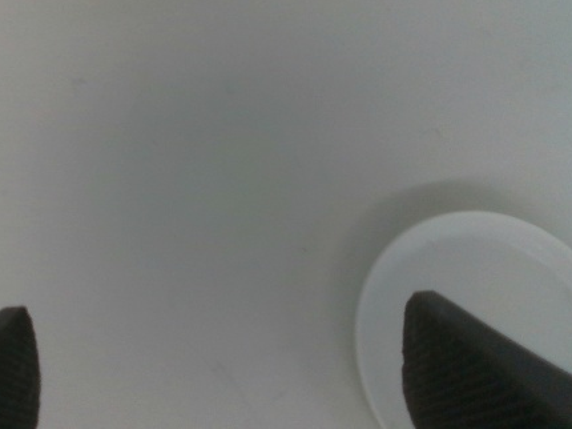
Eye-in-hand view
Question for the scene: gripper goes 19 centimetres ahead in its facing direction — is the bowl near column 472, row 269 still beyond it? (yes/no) Yes.
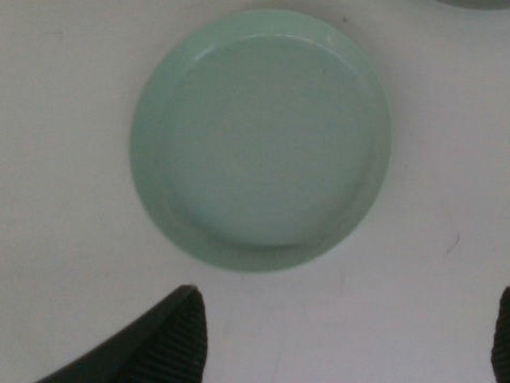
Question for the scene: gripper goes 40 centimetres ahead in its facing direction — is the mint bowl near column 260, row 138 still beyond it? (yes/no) No.
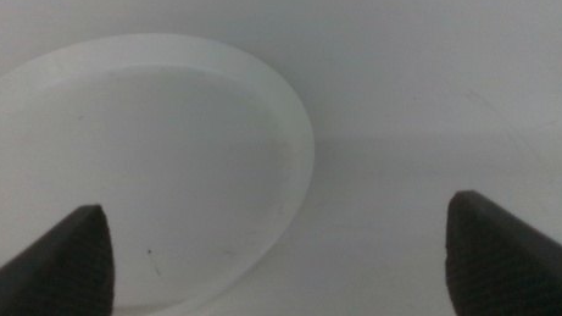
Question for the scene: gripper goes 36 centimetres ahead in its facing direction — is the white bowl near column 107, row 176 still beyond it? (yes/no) No.
